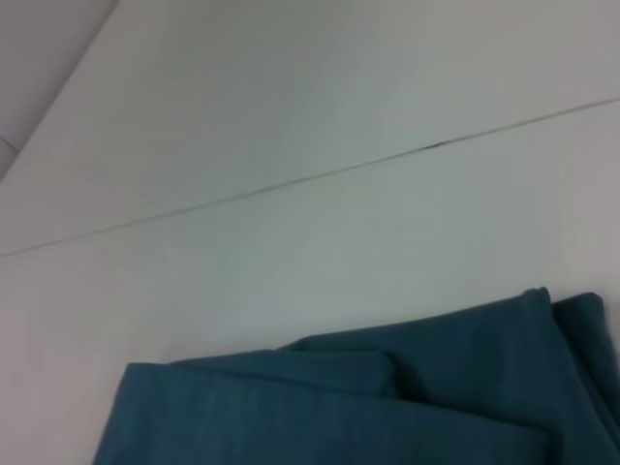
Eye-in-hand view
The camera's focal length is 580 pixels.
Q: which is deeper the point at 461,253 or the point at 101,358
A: the point at 101,358
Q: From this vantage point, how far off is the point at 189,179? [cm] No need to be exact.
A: about 54 centimeters
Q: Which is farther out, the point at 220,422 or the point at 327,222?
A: the point at 327,222
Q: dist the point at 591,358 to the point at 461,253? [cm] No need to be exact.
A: about 9 centimeters
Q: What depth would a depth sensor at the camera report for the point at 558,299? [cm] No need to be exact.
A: about 27 centimeters
